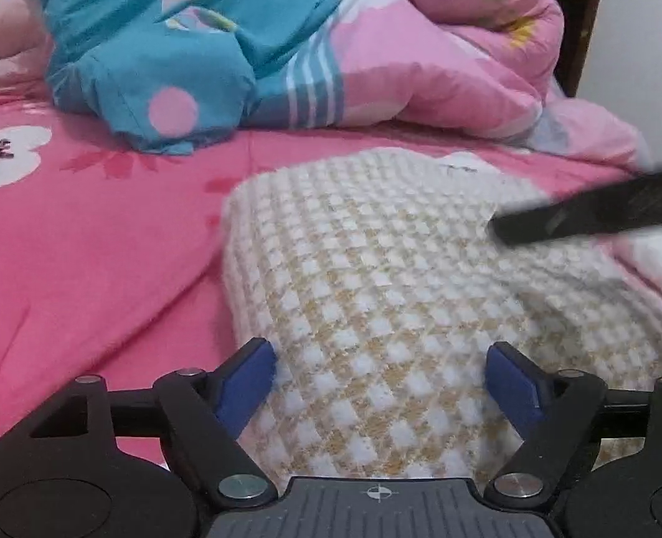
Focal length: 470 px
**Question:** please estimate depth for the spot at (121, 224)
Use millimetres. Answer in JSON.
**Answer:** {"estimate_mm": 333}

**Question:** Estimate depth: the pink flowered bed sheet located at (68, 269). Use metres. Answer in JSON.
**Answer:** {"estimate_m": 0.265}

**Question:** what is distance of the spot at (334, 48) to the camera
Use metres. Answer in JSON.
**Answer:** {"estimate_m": 0.611}

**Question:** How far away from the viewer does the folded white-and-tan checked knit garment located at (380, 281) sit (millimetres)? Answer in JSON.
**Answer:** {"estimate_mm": 164}

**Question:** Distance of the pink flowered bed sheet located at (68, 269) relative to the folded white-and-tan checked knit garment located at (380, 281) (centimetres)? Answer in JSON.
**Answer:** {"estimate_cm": 21.2}

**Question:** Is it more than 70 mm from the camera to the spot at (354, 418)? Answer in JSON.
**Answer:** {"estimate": true}

